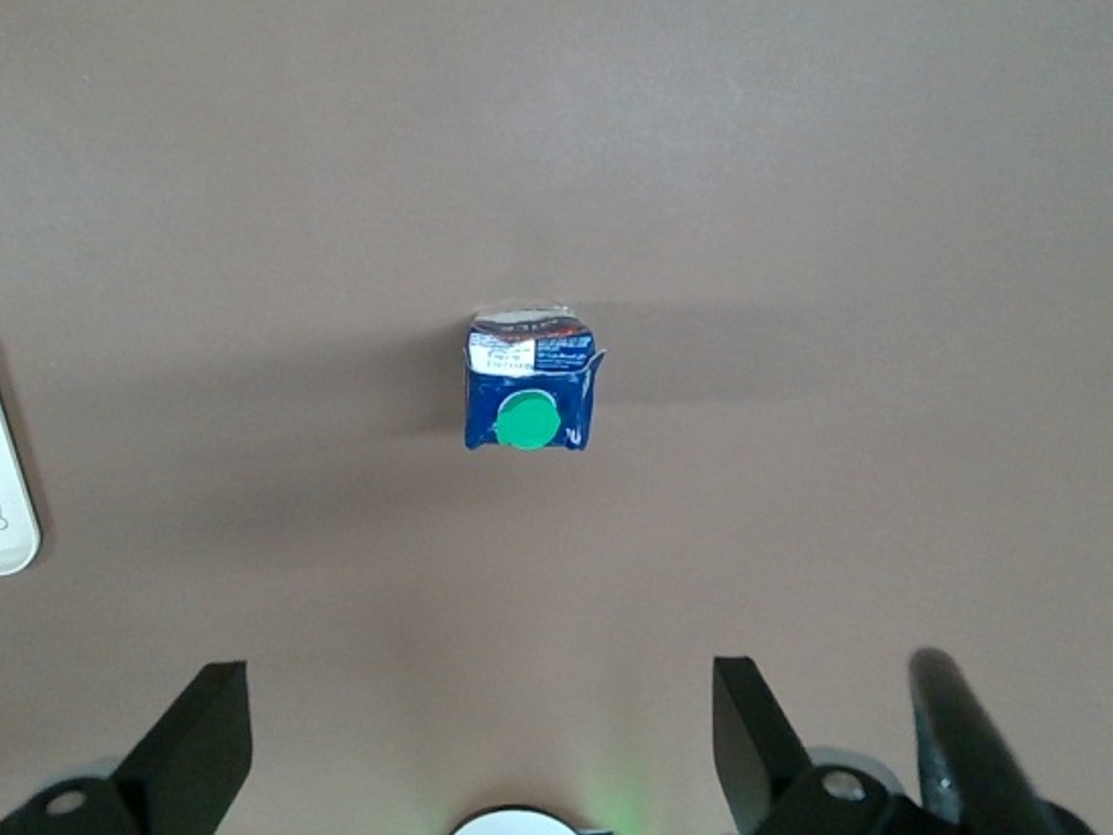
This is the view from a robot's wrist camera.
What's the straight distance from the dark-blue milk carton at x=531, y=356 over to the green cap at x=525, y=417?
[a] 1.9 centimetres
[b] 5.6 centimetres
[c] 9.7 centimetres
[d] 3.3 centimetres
[d] 3.3 centimetres
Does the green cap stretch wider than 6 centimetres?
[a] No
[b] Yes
[a] No
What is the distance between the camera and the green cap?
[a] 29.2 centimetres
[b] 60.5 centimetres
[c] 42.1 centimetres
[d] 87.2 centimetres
[c] 42.1 centimetres
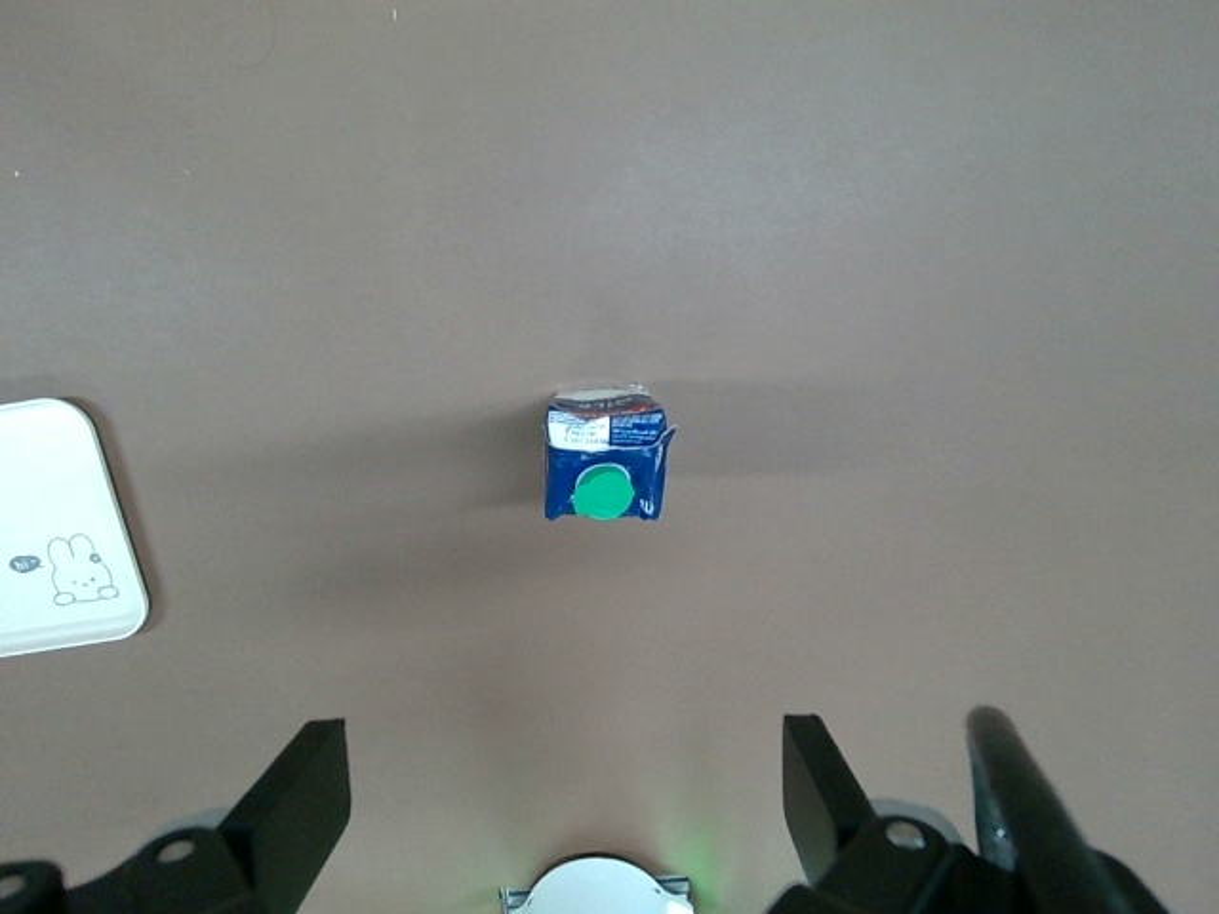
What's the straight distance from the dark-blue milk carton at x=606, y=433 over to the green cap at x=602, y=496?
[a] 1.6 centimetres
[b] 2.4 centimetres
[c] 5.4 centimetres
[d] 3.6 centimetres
[d] 3.6 centimetres
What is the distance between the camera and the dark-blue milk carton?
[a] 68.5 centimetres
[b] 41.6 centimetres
[b] 41.6 centimetres
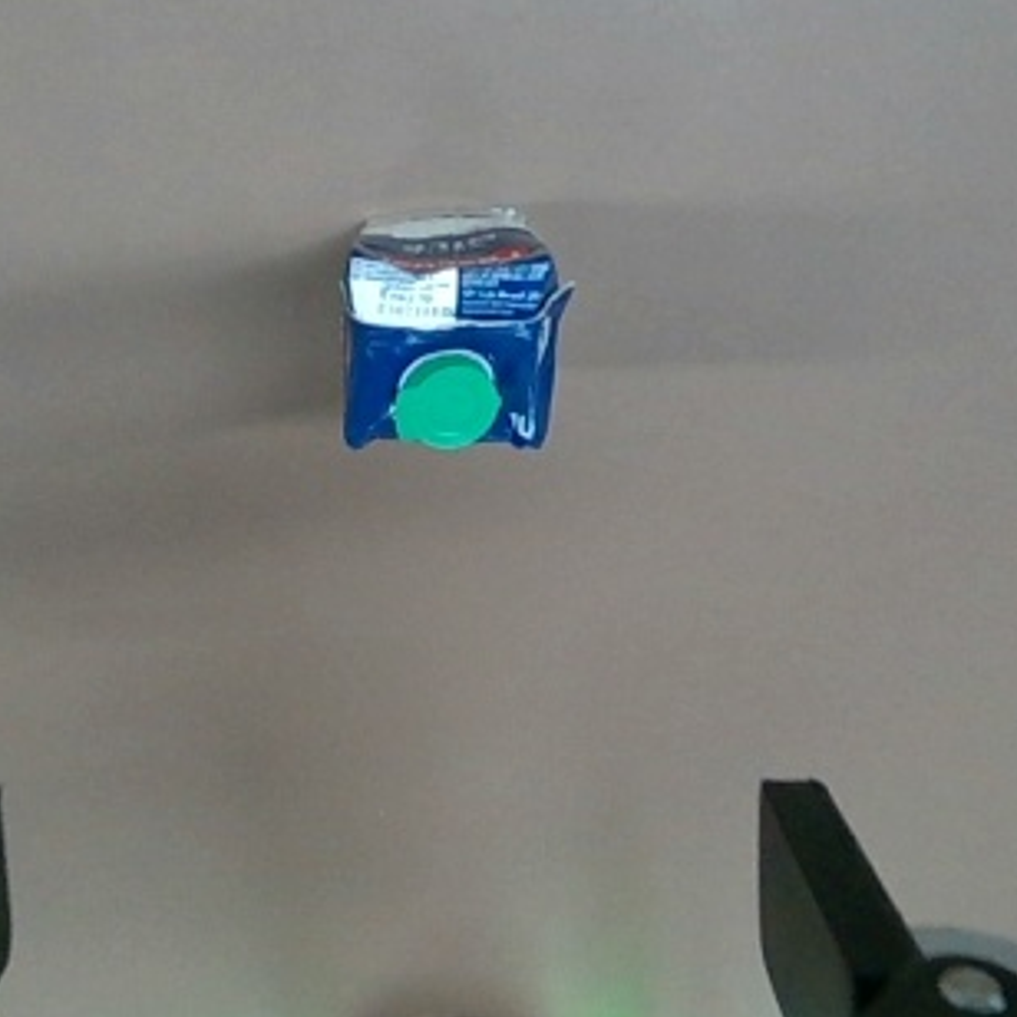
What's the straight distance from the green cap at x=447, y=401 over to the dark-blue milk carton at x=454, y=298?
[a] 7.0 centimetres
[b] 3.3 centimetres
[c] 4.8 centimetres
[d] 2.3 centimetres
[b] 3.3 centimetres
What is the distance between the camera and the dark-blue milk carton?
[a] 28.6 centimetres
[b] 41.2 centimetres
[b] 41.2 centimetres
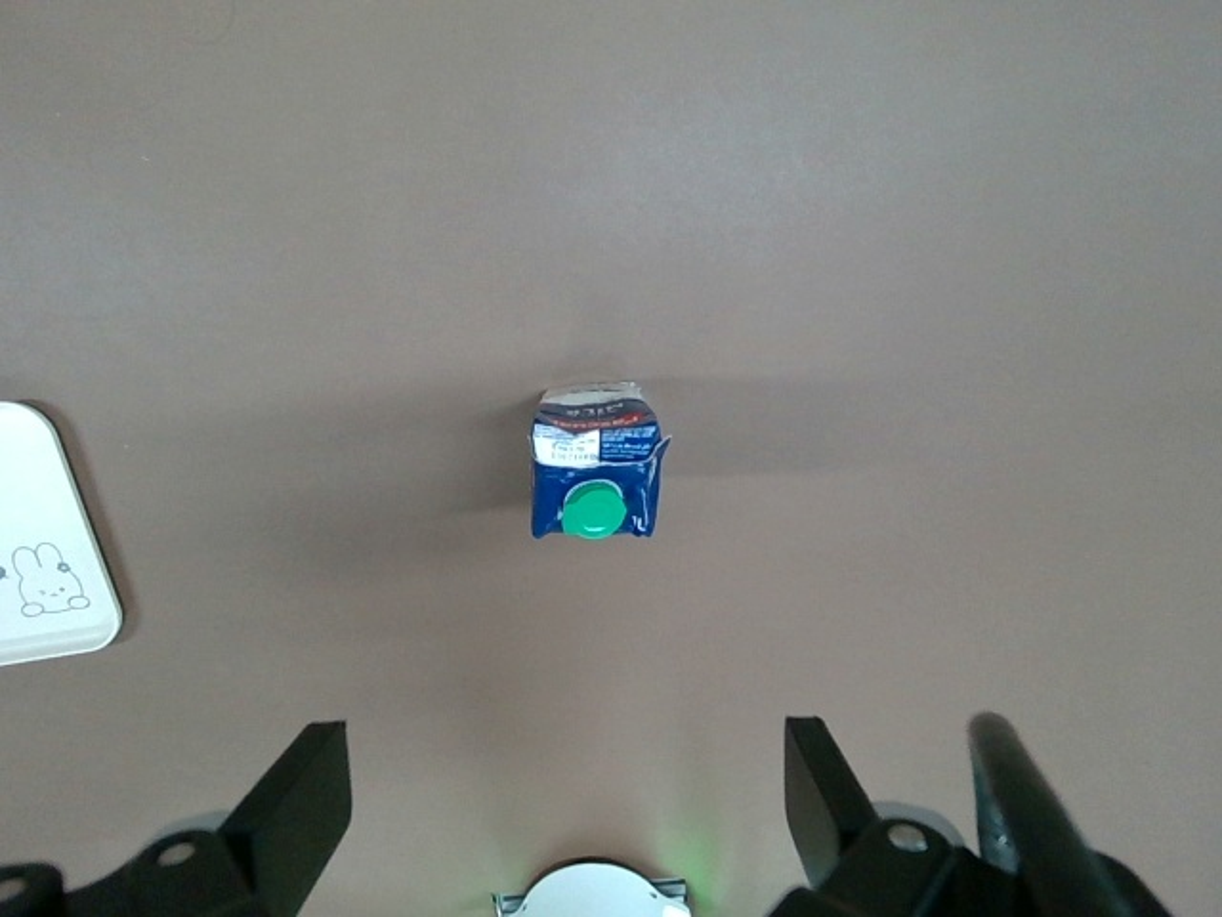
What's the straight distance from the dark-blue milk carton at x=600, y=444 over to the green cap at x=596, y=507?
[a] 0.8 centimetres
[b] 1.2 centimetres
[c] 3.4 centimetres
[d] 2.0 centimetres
[c] 3.4 centimetres
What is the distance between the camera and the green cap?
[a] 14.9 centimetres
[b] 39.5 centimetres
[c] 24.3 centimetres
[b] 39.5 centimetres
